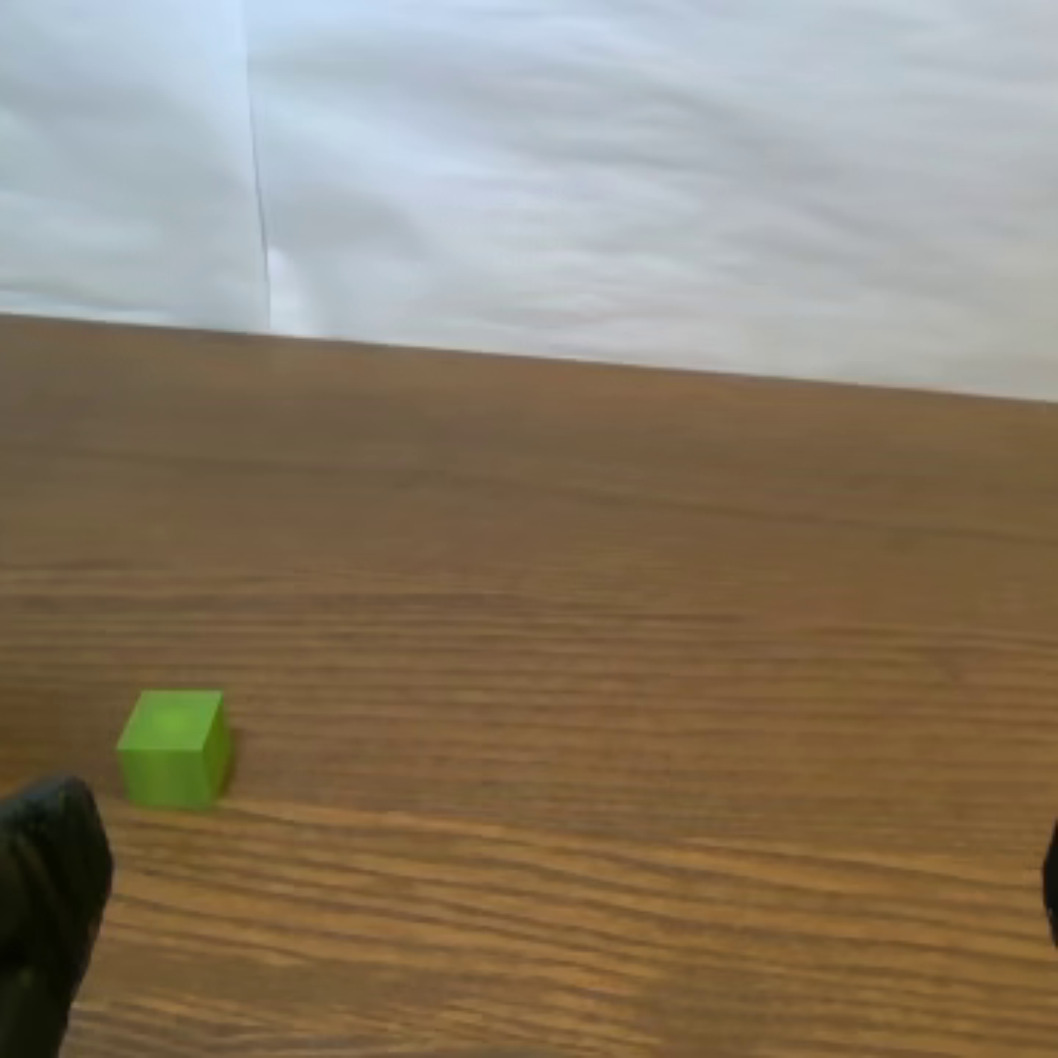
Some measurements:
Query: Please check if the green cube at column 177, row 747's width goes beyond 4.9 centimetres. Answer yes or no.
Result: no
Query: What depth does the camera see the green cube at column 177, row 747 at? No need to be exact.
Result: 30 centimetres
